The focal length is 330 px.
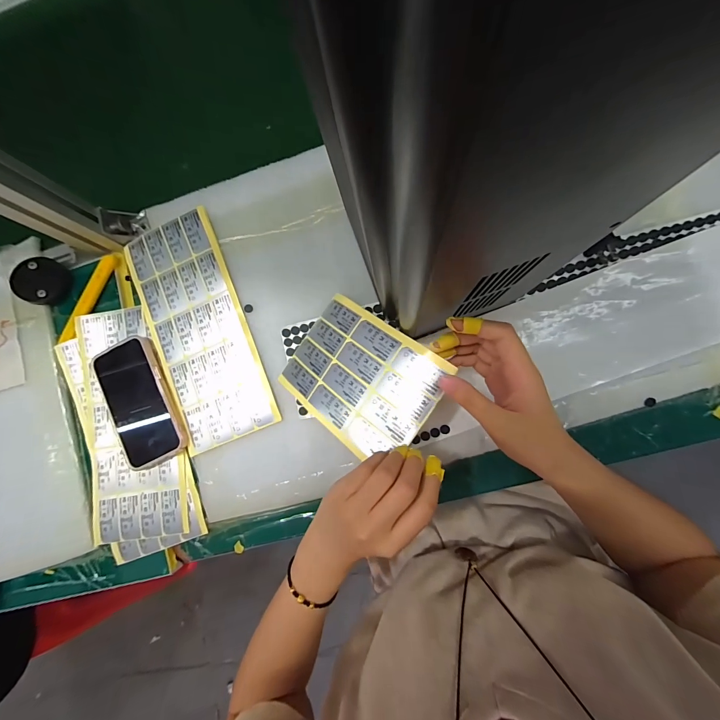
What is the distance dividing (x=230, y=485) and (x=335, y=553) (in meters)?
0.155

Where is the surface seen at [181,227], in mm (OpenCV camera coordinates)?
(-218, -162, 399)

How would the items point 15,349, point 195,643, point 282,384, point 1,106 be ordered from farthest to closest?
point 195,643 > point 1,106 > point 15,349 > point 282,384

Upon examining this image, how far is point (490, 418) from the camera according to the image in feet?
0.840

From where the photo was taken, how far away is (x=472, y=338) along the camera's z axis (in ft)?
0.889

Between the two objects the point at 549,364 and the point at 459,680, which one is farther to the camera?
the point at 549,364

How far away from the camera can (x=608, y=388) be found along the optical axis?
33.5 cm

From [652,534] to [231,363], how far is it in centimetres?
45.7

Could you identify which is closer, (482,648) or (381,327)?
(482,648)

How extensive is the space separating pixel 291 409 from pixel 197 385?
117 mm

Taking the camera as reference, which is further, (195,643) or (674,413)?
(195,643)

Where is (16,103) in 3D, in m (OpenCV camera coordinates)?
(-0.650, -0.485, 0.617)

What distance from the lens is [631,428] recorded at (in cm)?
33.5

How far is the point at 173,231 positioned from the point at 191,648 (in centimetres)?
147.7

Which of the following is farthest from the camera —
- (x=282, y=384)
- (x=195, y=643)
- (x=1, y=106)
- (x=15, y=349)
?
(x=195, y=643)

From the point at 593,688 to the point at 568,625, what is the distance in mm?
35

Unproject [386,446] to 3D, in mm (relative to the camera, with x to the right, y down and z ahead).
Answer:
(24, 79, 297)

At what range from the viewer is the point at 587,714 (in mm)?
175

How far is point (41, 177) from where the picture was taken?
0.340 meters

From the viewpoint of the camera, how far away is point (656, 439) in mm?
331

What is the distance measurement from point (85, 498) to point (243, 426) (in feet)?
0.704

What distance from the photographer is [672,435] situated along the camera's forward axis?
1.078 ft

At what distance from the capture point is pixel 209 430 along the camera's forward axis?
0.378 m
